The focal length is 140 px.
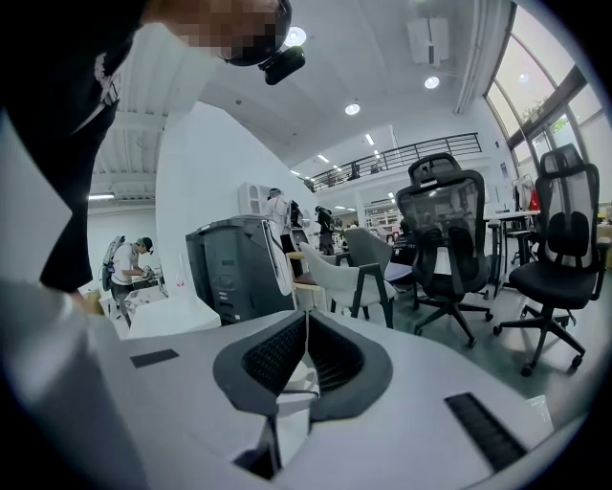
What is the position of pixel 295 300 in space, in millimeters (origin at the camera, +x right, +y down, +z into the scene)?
(-110, 570, 1352)

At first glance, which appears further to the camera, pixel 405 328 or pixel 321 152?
pixel 321 152

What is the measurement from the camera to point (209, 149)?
6.613 ft

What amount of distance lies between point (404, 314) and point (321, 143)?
7.022 m

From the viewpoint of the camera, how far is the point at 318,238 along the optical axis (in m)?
3.952

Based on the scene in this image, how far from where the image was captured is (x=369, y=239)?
922 millimetres

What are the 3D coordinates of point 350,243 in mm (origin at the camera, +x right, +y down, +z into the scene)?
(350, 16, 1145)

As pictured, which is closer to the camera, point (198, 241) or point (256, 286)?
point (256, 286)

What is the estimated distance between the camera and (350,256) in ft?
3.832

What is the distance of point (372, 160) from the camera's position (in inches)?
198.79

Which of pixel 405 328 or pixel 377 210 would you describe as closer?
pixel 405 328

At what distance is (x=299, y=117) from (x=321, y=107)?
95.2 cm

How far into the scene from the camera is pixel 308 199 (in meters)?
4.414

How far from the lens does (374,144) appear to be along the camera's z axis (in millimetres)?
5561

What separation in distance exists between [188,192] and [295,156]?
612.6 centimetres

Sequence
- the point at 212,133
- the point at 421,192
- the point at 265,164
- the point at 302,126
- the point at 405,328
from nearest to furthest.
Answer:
1. the point at 421,192
2. the point at 405,328
3. the point at 212,133
4. the point at 265,164
5. the point at 302,126

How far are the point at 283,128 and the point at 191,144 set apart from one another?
16.010ft

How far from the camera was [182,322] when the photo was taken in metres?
0.518

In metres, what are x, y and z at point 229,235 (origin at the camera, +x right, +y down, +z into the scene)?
(-0.587, -0.043, 1.025)

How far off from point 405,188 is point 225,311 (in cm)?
162.7

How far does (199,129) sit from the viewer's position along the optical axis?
1.832 meters

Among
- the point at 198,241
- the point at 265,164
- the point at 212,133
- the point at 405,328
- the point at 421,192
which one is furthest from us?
the point at 265,164

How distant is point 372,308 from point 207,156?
3248mm
